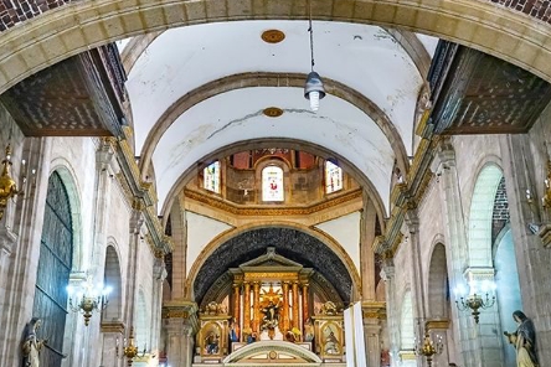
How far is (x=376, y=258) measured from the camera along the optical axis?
28.4m

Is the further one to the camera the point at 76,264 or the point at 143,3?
the point at 76,264

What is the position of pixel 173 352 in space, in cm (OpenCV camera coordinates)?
(-383, 633, 2722)

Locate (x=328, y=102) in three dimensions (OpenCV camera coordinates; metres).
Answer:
(1.50, -2.31, 20.68)

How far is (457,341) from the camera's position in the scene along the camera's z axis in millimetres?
14192

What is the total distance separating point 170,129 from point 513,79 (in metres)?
12.2

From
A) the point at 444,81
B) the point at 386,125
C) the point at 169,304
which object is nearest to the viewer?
the point at 444,81

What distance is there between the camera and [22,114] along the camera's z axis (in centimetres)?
1059

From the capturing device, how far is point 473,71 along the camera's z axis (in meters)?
9.72

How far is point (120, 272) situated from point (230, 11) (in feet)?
32.2

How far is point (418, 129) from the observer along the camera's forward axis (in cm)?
1587

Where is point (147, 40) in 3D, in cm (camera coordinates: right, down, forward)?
(-267, -299, 1514)

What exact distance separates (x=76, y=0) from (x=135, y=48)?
22.5 feet

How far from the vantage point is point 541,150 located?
35.5 ft

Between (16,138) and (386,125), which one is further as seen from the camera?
(386,125)

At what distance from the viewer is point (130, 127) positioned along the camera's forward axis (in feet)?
59.1

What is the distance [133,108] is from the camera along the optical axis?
17.7m

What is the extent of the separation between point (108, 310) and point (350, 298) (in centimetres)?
1842

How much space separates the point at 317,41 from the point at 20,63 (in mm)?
9821

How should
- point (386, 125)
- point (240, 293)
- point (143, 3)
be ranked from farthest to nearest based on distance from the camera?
point (240, 293) > point (386, 125) > point (143, 3)

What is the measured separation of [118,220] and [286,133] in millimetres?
8376

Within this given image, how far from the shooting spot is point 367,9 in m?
8.44

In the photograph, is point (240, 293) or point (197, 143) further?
point (240, 293)
